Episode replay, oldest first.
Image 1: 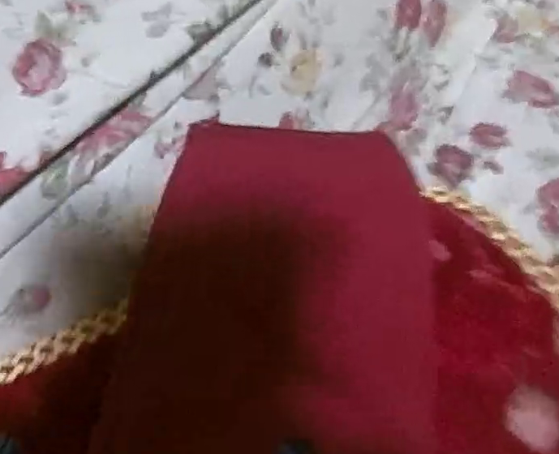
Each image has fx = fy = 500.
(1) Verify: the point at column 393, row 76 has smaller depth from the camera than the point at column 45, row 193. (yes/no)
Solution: No.
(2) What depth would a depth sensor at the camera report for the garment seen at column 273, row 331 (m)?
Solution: Roughly 0.145 m.
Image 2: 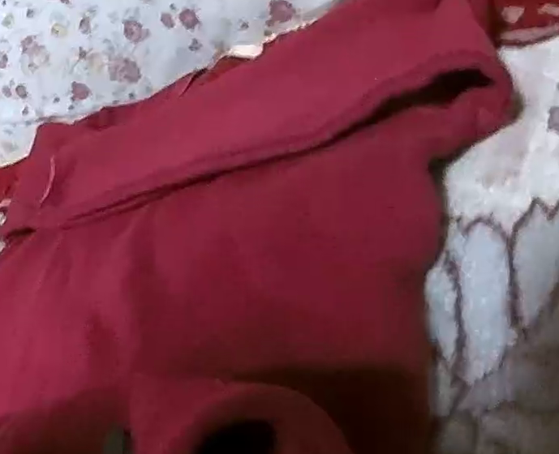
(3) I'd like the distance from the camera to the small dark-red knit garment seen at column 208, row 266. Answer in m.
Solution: Somewhere near 0.246 m.
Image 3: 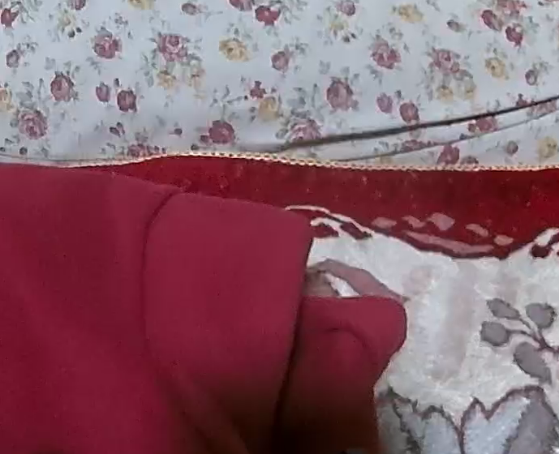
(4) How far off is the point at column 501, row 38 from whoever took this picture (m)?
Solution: Somewhere near 0.459 m.
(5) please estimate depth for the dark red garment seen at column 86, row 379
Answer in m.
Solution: The depth is 0.154 m.
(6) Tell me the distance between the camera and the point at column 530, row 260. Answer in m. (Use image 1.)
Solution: Estimated at 0.161 m.
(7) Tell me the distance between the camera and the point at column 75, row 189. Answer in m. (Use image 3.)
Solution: Roughly 0.228 m from the viewpoint.
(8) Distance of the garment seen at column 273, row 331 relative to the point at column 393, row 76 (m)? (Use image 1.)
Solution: About 0.124 m, straight-line.
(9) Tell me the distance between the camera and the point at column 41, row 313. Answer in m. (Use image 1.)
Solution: That's 0.156 m.
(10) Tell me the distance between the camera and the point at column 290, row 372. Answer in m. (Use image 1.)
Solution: It's roughly 0.141 m from the lens.
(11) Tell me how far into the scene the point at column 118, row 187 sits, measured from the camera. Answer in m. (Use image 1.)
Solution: Close to 0.155 m.
